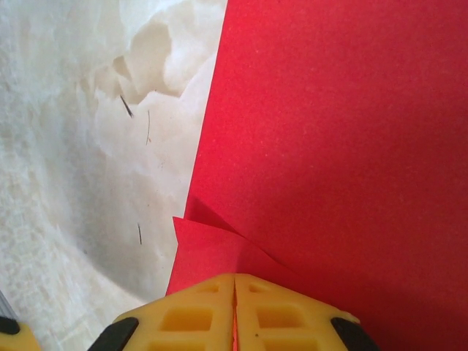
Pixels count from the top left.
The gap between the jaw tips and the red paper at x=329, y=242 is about 3.8 cm.
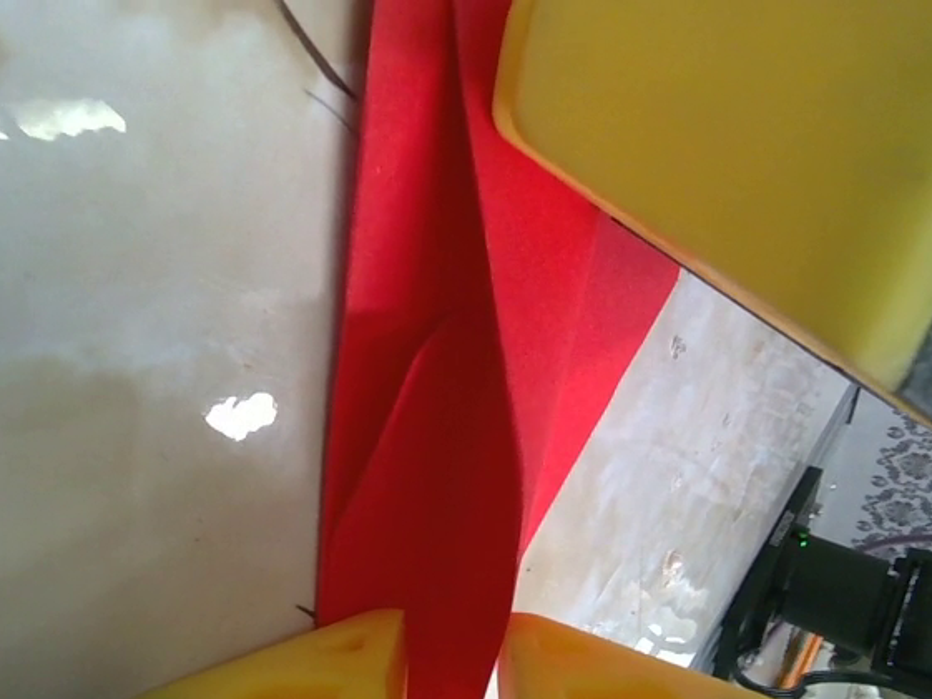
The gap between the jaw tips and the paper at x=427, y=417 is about 3.5 cm.
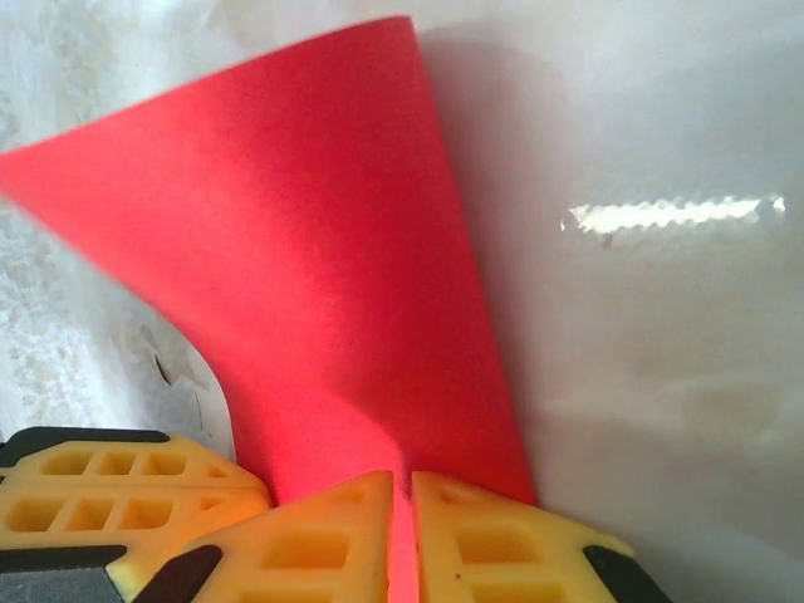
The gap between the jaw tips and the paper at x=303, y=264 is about 4.7 cm.
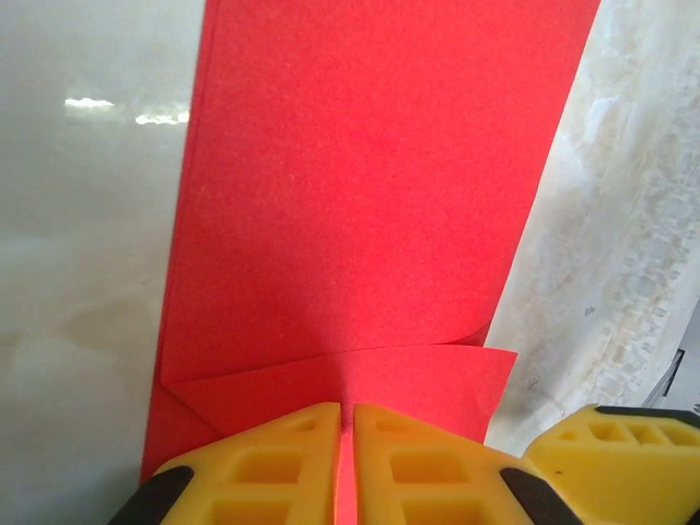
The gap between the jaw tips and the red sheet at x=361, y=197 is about 5.0 cm.
